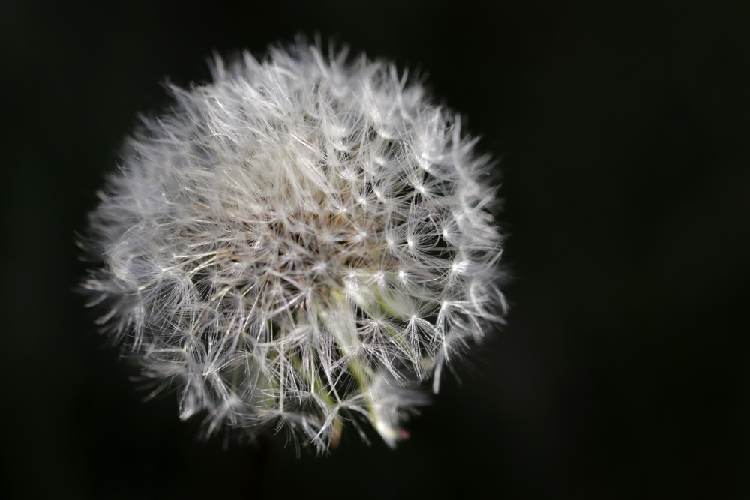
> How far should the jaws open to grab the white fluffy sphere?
4.2 centimetres
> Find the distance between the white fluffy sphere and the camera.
6.6 centimetres
